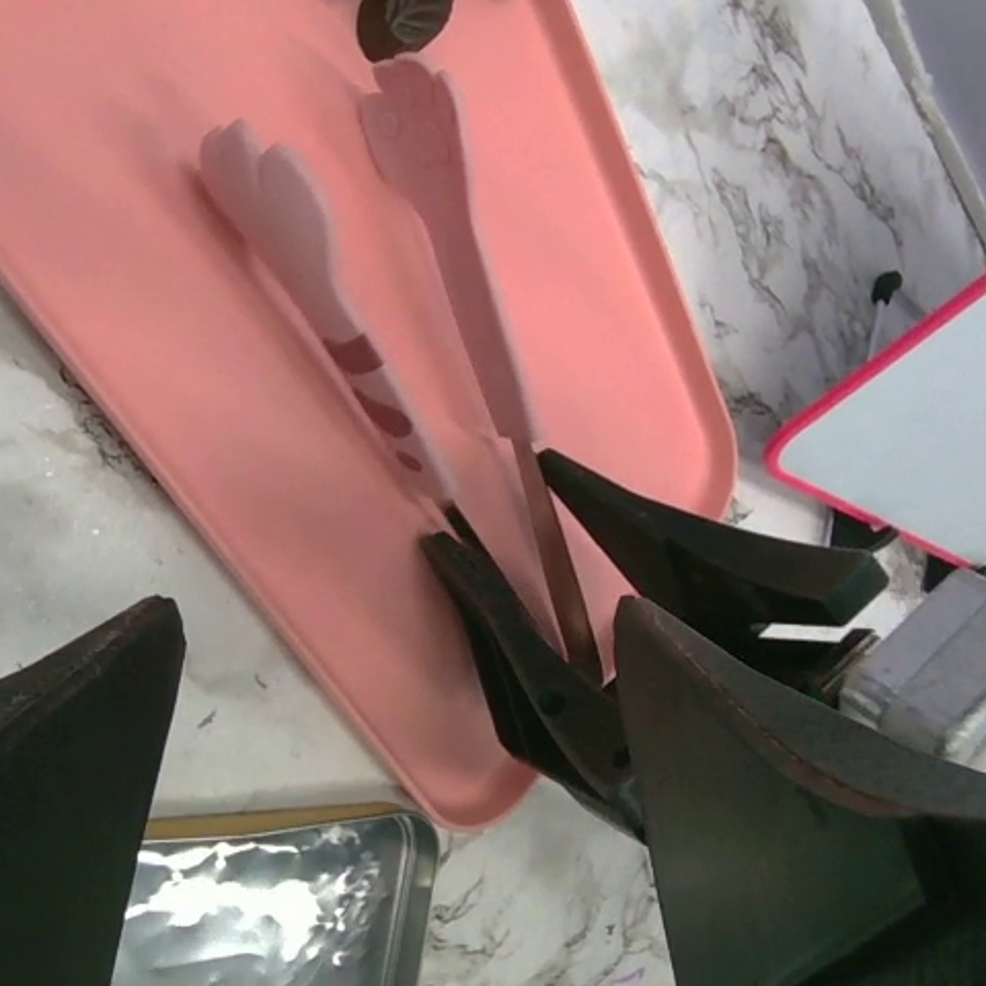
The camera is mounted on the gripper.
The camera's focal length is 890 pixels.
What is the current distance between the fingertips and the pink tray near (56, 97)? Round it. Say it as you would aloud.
sixteen centimetres
